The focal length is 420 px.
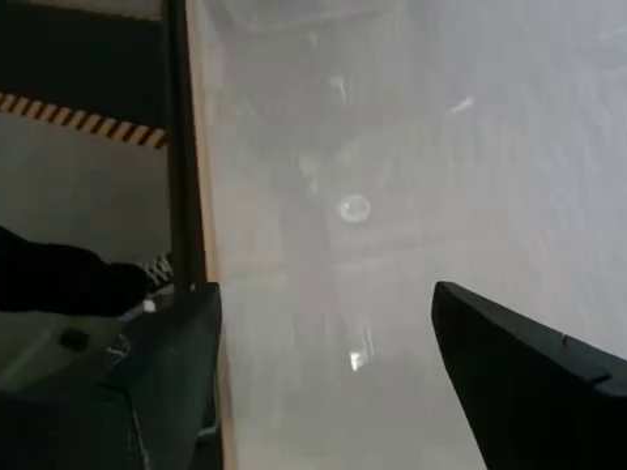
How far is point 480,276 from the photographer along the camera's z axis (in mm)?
223

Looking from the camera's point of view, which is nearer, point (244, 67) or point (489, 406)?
point (489, 406)

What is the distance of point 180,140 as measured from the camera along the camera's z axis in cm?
28.2

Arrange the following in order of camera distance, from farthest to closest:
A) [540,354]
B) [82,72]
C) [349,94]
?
[82,72]
[349,94]
[540,354]

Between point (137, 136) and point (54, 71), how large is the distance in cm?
50.0

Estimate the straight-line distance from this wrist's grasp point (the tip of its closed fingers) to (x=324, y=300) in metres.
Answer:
0.12

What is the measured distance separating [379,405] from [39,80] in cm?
181.7

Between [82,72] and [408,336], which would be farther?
[82,72]

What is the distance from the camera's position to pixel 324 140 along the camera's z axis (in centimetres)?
26.4

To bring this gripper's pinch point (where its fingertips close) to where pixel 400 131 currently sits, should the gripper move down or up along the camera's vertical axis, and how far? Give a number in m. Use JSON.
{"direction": "up", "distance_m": 0.081}

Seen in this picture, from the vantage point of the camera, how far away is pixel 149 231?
1271mm

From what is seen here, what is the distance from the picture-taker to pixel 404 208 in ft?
0.79

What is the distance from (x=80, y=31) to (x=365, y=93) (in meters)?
1.75

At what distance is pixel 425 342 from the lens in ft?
0.71

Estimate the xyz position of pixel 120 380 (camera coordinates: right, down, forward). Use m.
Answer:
(-0.027, 0.021, 0.059)

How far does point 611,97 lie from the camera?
0.24 meters

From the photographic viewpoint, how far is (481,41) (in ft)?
0.89

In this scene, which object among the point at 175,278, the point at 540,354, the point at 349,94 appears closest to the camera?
the point at 540,354

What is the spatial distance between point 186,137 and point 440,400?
0.22 metres

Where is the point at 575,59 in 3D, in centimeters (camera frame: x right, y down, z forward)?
(15.5, -10.4, 25.6)

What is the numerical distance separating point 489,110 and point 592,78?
60 mm

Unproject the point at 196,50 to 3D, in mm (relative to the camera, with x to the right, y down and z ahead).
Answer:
(-86, -135, 307)

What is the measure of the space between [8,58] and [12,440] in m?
2.09

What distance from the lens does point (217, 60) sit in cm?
30.0

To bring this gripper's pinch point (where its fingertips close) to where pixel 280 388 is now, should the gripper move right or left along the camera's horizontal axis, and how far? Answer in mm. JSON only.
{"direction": "left", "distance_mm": 24}

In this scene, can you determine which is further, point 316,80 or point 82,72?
point 82,72

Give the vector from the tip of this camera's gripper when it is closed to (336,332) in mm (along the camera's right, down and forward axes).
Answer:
(5, 33, 115)
